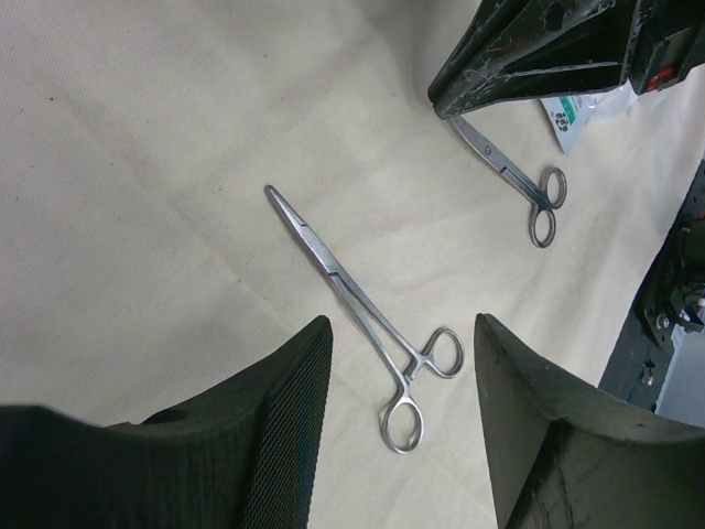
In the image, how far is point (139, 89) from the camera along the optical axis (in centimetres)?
15.8

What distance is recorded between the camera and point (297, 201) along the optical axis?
0.632 ft

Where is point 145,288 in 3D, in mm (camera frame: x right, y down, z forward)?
(-66, 8, 162)

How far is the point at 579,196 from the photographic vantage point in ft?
1.046

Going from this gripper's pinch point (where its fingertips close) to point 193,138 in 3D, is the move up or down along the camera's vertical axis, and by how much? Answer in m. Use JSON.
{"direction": "up", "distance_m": 0.062}

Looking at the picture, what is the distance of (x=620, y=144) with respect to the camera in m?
0.347

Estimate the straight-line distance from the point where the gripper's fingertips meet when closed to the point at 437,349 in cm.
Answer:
10.4

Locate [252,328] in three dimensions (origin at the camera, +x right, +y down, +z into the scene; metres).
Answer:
(-0.037, 0.024, 0.184)

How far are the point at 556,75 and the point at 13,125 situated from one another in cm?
19.3

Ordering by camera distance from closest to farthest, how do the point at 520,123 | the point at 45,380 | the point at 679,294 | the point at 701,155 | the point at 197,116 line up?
the point at 45,380, the point at 197,116, the point at 520,123, the point at 679,294, the point at 701,155

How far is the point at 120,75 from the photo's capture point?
15.5 cm

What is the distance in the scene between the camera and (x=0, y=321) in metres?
0.141

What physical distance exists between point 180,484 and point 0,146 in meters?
0.127

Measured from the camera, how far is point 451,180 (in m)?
0.243

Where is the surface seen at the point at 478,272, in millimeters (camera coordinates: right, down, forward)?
(71, 5, 260)

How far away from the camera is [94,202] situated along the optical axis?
0.499 ft

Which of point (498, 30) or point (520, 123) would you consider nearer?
point (498, 30)

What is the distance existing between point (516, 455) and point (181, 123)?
144 mm

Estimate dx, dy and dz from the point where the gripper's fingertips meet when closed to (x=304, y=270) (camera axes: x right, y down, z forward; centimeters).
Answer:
(-3.5, -1.7, 4.8)

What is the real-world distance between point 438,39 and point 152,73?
0.138m

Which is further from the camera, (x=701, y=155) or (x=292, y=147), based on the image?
(x=701, y=155)

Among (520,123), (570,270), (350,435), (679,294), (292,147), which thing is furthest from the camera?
(679,294)

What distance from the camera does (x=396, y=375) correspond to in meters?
0.226

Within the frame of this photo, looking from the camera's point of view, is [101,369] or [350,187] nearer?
[101,369]

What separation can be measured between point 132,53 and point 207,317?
0.089m

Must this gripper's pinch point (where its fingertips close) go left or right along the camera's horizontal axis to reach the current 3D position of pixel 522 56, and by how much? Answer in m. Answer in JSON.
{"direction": "right", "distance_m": 0.051}
